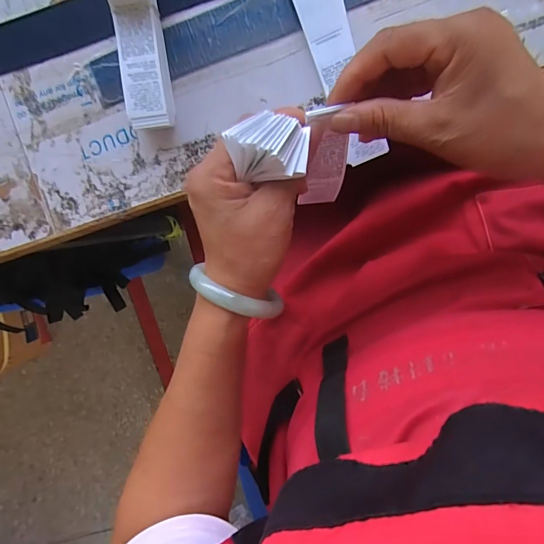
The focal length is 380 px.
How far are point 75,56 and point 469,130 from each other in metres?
0.320

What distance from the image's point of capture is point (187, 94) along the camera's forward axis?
32.0cm

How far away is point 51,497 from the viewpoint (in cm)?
128.8

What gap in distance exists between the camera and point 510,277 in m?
0.278

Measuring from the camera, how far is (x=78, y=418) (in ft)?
4.019

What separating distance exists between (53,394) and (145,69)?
1.212 m

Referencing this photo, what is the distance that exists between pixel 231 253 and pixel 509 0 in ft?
0.938

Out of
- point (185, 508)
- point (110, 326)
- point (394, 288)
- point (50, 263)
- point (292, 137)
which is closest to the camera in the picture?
point (292, 137)

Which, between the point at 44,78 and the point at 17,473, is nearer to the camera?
the point at 44,78

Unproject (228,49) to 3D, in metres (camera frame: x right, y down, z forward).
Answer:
(-0.036, -0.182, 0.313)

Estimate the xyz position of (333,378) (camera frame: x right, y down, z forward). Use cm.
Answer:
(4.7, 8.1, 29.2)

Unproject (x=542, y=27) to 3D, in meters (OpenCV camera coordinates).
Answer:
(0.203, -0.183, 0.287)

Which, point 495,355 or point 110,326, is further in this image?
point 110,326

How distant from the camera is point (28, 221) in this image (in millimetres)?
349

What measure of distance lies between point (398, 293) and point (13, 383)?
1.312 metres

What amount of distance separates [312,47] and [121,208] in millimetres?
208

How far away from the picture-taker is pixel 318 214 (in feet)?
1.240

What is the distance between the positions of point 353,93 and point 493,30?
0.234ft

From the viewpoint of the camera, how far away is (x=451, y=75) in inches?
7.60

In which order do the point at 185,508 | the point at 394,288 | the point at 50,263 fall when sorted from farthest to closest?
1. the point at 50,263
2. the point at 394,288
3. the point at 185,508

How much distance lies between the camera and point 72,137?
0.335 metres

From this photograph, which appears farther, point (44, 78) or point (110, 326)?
point (110, 326)

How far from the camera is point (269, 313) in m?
0.254
